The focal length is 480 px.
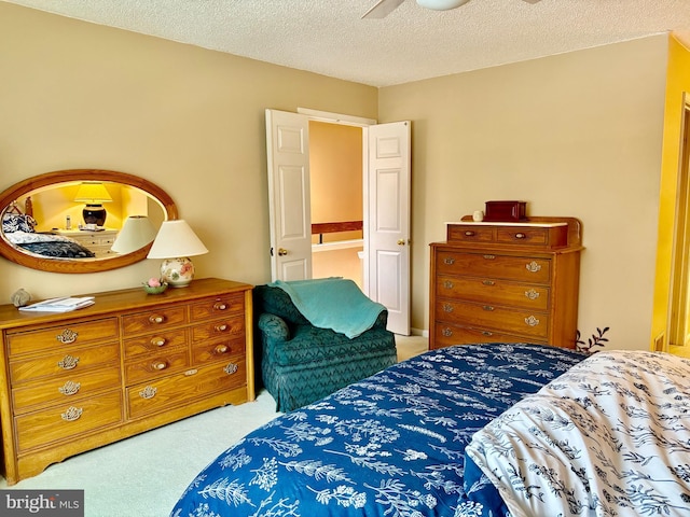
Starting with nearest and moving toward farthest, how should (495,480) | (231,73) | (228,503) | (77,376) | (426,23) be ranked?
(495,480), (228,503), (77,376), (426,23), (231,73)

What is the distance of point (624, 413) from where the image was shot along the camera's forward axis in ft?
4.49

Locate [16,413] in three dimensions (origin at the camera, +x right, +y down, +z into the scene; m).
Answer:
(-1.68, 0.79, 2.45)

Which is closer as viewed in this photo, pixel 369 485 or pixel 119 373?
pixel 369 485

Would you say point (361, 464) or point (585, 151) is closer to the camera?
point (361, 464)

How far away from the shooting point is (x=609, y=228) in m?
3.79

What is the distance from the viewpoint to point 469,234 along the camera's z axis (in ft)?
13.4

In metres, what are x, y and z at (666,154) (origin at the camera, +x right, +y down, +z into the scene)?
(2.45, -0.79, 3.64)

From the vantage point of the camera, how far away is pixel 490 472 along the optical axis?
1.10m

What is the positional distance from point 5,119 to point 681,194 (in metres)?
5.18

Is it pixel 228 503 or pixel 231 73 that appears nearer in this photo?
pixel 228 503

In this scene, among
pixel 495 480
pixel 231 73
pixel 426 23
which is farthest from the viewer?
pixel 231 73

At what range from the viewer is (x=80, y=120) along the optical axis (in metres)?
3.07

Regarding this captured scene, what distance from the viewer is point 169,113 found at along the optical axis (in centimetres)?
351

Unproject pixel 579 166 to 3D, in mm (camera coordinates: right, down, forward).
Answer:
(1919, -754, 3914)

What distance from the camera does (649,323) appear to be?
3664mm

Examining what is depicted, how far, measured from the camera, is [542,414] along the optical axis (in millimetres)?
1293

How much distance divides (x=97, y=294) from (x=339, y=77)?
2.98m

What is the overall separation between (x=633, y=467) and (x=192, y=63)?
3.66 m

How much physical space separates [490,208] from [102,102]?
3.16 m

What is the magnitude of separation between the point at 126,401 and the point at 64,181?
1418 millimetres

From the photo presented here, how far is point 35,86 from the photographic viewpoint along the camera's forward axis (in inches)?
113

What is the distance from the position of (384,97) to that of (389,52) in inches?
51.7
